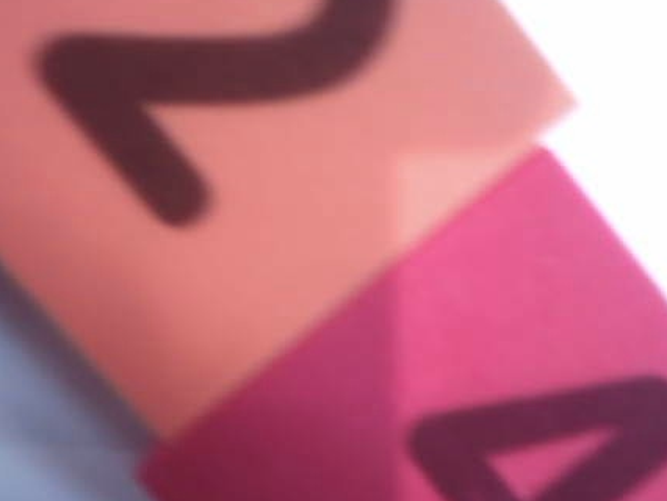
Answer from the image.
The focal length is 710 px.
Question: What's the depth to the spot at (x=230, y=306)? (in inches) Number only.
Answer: 2.6

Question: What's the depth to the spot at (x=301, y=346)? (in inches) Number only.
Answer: 2.6

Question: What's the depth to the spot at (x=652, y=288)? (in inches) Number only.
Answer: 2.7

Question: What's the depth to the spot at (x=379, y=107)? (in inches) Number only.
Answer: 2.6

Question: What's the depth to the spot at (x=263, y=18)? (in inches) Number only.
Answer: 2.5

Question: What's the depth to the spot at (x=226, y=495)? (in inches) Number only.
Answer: 2.6

